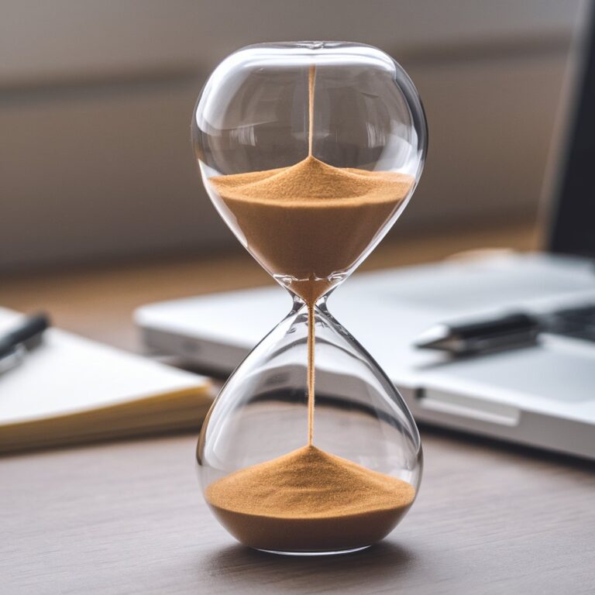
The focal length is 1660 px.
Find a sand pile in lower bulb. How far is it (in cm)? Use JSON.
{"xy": [309, 503], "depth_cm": 48.8}
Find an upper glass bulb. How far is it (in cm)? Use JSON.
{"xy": [308, 153], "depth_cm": 47.9}
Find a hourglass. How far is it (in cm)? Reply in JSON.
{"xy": [308, 235], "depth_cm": 47.1}
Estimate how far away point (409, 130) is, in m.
0.488
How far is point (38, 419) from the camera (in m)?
0.608
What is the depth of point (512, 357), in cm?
66.2
